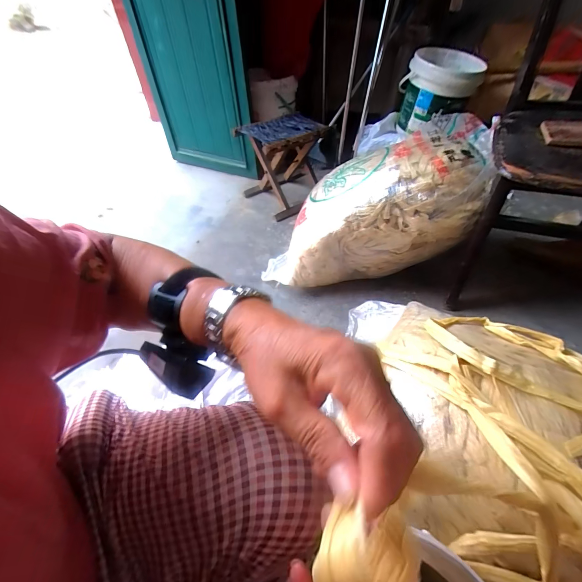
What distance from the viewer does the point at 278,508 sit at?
0.696 feet

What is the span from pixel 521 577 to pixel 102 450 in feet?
1.704

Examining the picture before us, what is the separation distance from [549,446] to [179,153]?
1.779 meters

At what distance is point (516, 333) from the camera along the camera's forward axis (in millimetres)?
585

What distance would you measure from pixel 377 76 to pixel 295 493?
1.847m

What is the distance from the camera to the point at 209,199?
4.723 feet

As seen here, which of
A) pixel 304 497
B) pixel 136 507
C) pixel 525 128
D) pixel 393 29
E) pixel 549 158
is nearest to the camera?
pixel 304 497

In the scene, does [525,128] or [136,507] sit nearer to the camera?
[136,507]

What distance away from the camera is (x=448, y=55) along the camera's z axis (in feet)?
4.589

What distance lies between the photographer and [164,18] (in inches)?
44.46

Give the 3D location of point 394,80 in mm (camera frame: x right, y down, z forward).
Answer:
(552, -1119, 1653)

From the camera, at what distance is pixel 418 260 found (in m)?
0.839

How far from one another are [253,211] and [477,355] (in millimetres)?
1028

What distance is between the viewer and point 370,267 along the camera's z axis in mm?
860

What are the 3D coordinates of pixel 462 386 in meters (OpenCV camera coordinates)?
(0.254, 0.142, 0.462)

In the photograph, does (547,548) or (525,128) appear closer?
(547,548)

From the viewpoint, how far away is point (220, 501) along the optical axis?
0.730ft

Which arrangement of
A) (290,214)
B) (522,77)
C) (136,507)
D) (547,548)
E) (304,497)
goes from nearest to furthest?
(304,497) < (136,507) < (547,548) < (522,77) < (290,214)

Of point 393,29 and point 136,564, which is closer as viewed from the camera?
point 136,564

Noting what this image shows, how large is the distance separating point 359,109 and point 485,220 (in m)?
1.319

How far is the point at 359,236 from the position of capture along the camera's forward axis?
806 millimetres

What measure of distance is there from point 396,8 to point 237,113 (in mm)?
889

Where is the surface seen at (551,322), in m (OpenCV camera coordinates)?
(0.720, 0.088, 0.860)
